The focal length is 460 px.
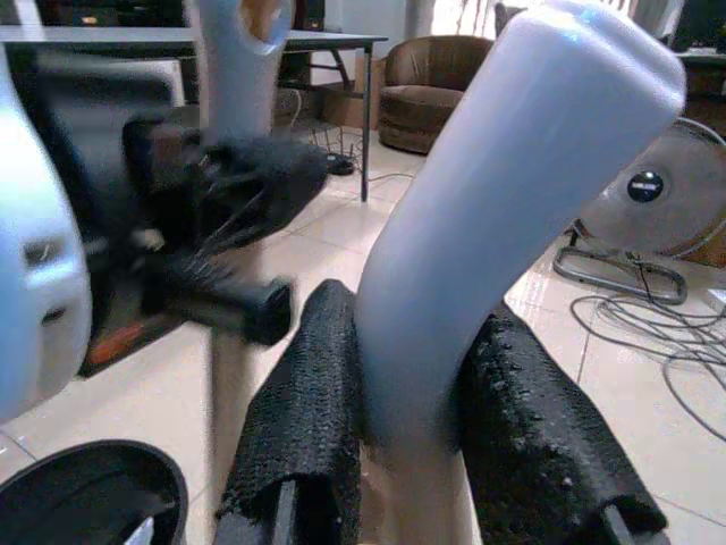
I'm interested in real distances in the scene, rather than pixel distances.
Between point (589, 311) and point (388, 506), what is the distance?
128.9cm

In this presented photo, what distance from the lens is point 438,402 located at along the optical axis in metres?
0.08

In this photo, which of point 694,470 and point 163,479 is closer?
point 163,479

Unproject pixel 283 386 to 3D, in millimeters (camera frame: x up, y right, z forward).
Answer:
(-16, -11, 63)

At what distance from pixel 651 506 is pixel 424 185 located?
0.176ft

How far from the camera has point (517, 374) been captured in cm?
6.4

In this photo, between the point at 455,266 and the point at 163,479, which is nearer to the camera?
the point at 455,266

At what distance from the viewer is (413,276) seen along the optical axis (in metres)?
0.07

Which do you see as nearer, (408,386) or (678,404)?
(408,386)

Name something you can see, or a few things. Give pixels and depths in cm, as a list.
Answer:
- dustpan [511,217]: 6.4 cm

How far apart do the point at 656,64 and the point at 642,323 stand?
133.0 centimetres

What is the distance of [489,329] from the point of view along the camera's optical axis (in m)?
0.07

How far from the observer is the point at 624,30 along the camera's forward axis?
0.06 meters

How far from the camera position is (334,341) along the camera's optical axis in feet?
0.24

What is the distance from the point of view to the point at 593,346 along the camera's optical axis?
1104 millimetres

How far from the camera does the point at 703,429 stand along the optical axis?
36.45 inches

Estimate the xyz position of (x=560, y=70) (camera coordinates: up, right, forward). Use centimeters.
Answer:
(2.6, 2.5, 5.9)
